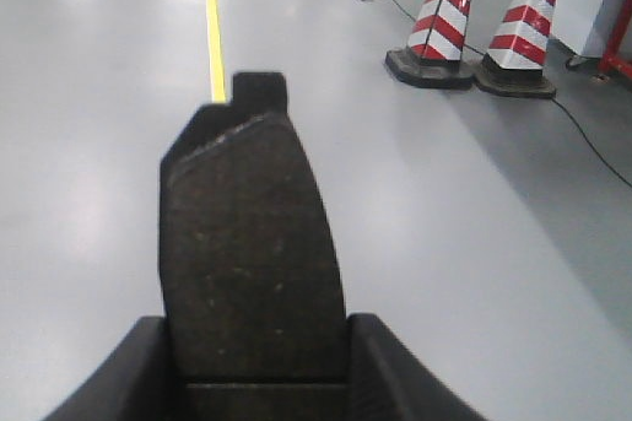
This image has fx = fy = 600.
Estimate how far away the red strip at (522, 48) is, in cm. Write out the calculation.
True size: about 24.1 cm
Edge pixels: (493, 38), (545, 56)
Size in the image = sqrt((545 - 493)^2 + (56 - 38)^2) = 55 px
Depth = focal length * true size / size in the image = 600 * 24.1 / 55 = 262.9 cm
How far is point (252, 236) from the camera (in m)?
0.126
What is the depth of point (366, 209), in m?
1.915
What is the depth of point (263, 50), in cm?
290.3
